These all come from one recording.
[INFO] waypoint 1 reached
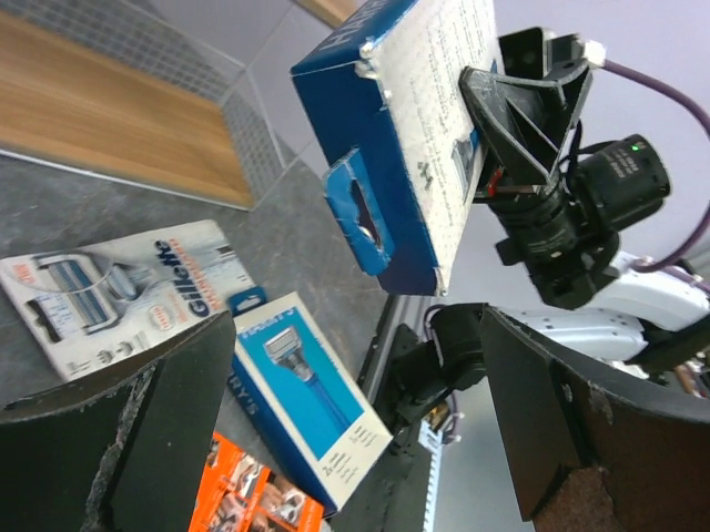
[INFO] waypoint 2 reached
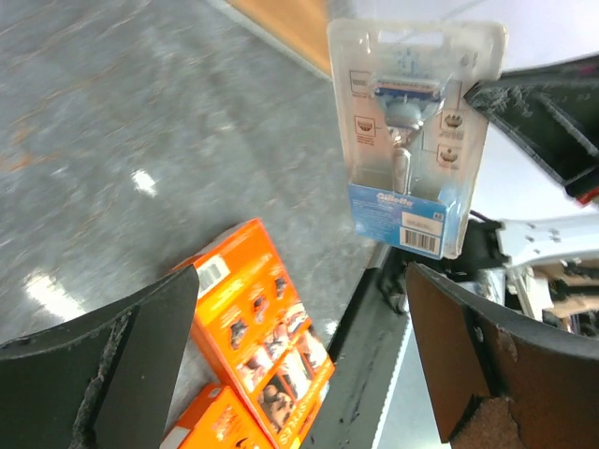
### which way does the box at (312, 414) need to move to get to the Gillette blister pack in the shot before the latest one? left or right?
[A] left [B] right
[A] left

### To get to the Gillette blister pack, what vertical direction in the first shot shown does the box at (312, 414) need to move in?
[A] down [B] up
[B] up

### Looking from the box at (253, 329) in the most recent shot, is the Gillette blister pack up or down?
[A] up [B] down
[A] up

